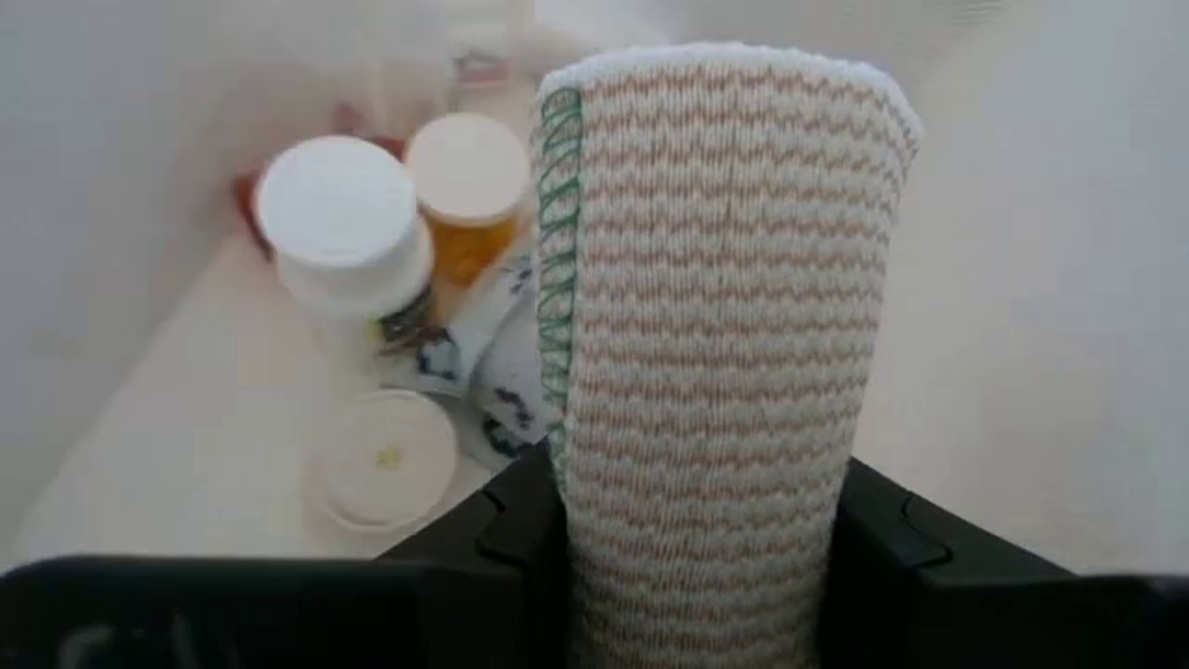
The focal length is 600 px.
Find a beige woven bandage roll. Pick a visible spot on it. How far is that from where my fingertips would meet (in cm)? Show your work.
Where the fingertips would meet: pixel (655, 445), depth ≈ 11.0 cm
Beige woven bandage roll: pixel (716, 318), depth ≈ 6.3 cm
Ahead = object depth - fingertip depth = 6.3 - 11.0 = -4.7 cm
Right of the fingertips ≈ 0.2 cm
Down from the fingertips ≈ -2.1 cm
Distance = sqrt(ahead^2 + right^2 + down^2) = sqrt((-4.7)^2 + 0.2^2 + (-2.1)^2) = 5.2 cm
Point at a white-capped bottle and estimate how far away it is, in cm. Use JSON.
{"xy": [342, 220], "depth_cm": 15.8}
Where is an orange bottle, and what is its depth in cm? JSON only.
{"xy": [470, 177], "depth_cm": 19.8}
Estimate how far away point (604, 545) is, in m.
0.068
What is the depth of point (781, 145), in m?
0.060
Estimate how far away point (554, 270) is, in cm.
6.9
